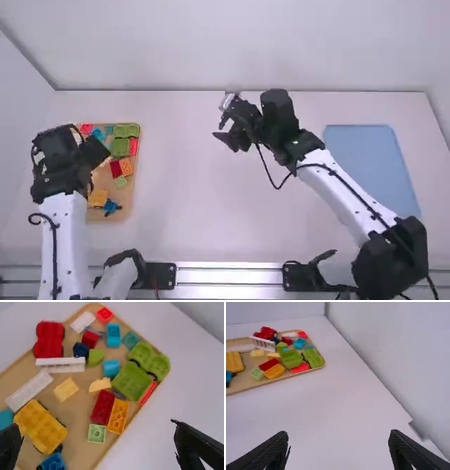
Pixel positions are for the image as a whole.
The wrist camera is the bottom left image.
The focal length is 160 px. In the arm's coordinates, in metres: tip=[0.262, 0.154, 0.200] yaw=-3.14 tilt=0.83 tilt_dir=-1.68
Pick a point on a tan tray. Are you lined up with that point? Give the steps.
Tan tray: at (77, 417)
Spot straight below the gripper: (83, 434)
Offset right in the picture ≈ -0.014 m
Offset up in the picture ≈ 0.032 m
Picture right, in the arm's axes = (cos(yaw), sin(yaw)) = (cos(-3.14), sin(-3.14)) = (-1.000, -0.002)
Picture up, in the arm's axes = (-sin(yaw), cos(yaw)) = (0.002, -1.000)
Move = offset right * picture right + offset up * picture up = -0.014 * (-1.000, -0.002) + 0.032 * (0.002, -1.000) = (0.014, -0.032) m
Target = tip + move = (0.262, 0.154) + (0.014, -0.032) = (0.276, 0.122) m
Distance to move = sqrt(0.014^2 + (-0.032)^2) = 0.035 m
Lined up (within 0.02 m)? 0.035 >= 0.02, so no
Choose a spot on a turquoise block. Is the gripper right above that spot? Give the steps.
Turquoise block: at (0, 421)
Spot straight below the gripper: (83, 434)
Offset right in the picture ≈ -0.150 m
Offset up in the picture ≈ 0.020 m
Picture right, in the arm's axes = (cos(yaw), sin(yaw)) = (cos(-3.14), sin(-3.14)) = (-1.000, -0.002)
Picture up, in the arm's axes = (-sin(yaw), cos(yaw)) = (0.002, -1.000)
Move = offset right * picture right + offset up * picture up = -0.150 * (-1.000, -0.002) + 0.020 * (0.002, -1.000) = (0.150, -0.020) m
Target = tip + move = (0.262, 0.154) + (0.150, -0.020) = (0.412, 0.134) m
Distance to move = sqrt(0.150^2 + (-0.020)^2) = 0.151 m
Lined up (within 0.02 m)? 0.151 >= 0.02, so no
